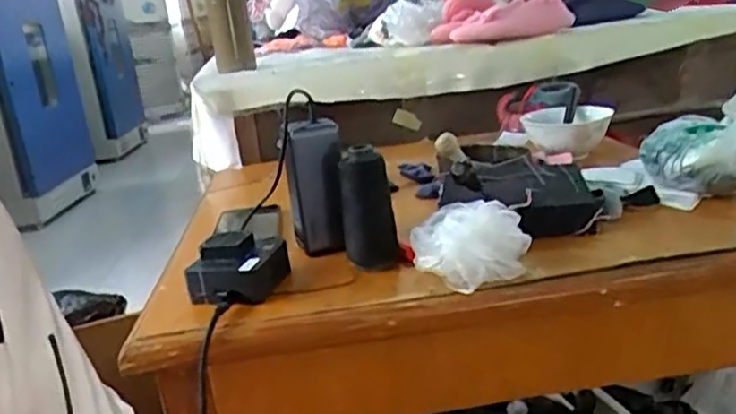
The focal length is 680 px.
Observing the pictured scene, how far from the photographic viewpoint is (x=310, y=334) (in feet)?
1.845

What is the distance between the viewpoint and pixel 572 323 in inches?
23.00

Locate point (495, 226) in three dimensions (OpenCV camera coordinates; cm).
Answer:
(11.2, 1.7, 59.4)

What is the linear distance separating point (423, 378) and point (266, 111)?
733mm

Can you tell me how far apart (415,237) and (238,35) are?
781mm

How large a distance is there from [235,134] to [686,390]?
95.1cm

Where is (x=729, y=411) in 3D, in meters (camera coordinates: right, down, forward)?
(0.665, 0.377, 1.246)

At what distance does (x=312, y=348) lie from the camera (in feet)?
1.860

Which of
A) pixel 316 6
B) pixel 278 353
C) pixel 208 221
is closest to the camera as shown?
pixel 278 353

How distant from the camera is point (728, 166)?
0.683 metres

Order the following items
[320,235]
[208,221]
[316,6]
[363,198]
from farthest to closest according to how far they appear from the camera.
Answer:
1. [316,6]
2. [208,221]
3. [320,235]
4. [363,198]

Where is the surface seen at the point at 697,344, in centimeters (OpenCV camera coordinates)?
(28.7, 12.0, 59.1)

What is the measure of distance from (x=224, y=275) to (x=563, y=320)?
0.986 feet

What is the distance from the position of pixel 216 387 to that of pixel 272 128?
0.684 m

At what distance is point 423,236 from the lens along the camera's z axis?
0.617 m

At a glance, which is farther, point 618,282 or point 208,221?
point 208,221

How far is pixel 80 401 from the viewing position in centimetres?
30.2

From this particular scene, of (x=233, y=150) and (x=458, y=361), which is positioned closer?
(x=458, y=361)

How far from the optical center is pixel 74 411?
0.298m

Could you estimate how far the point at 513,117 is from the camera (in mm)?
1178

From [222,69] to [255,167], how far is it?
24.0cm

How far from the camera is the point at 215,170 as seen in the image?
1212 millimetres

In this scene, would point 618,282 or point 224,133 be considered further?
point 224,133
